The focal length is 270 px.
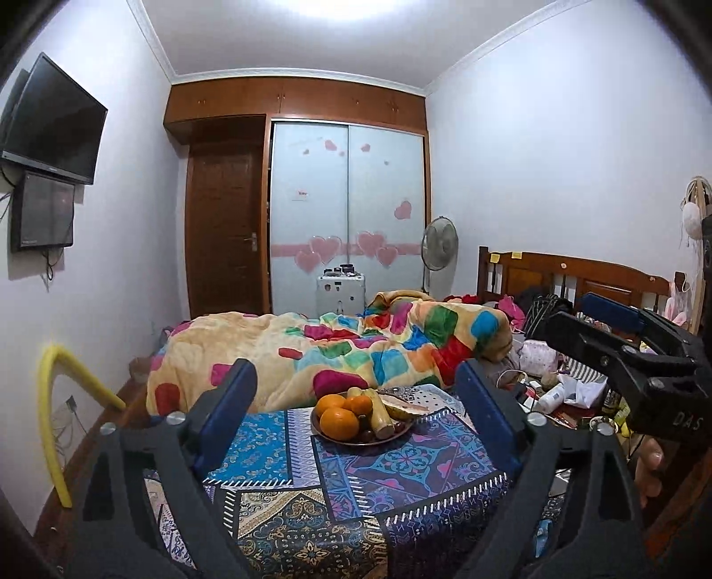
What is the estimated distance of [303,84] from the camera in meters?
1.984

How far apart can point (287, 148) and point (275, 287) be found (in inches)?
48.17

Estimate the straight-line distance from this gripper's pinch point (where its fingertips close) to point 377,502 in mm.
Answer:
296

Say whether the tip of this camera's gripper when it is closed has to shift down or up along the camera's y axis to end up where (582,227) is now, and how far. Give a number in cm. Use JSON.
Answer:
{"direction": "up", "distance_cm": 34.6}

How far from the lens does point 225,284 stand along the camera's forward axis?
2673mm

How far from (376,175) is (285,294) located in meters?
1.345

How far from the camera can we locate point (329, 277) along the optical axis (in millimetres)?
2048

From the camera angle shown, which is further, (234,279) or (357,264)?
(234,279)

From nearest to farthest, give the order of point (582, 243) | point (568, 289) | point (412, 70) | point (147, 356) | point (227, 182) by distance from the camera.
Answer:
point (582, 243), point (568, 289), point (147, 356), point (412, 70), point (227, 182)

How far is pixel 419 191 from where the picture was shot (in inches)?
98.08

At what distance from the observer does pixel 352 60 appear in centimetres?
180.9

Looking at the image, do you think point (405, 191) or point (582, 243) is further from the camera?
point (405, 191)

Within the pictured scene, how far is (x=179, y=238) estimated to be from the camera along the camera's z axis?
96.44 inches

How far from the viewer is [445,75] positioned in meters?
1.923

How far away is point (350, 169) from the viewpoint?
7.512 ft

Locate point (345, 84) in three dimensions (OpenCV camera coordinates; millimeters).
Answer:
(-108, -1937, 2092)

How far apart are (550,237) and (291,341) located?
1.476m

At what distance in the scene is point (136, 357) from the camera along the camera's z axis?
55.94 inches

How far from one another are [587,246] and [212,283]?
125.07 inches

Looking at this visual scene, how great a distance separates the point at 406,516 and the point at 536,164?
5.864 ft

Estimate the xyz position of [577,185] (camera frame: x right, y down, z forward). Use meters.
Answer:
(1.177, -0.542, 1.026)

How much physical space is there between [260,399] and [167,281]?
2254 millimetres

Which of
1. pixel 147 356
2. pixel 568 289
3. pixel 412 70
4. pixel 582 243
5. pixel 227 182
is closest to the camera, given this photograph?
pixel 582 243

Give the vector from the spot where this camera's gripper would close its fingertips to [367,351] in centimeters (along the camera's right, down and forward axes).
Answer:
(3.7, 17.9, 77.0)

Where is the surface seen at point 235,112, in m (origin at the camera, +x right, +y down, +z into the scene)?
(-1.060, -1.523, 1.865)

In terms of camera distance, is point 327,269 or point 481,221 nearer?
point 481,221

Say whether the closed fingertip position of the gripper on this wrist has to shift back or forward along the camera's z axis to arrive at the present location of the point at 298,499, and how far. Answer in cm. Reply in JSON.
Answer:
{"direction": "forward", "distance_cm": 15.5}
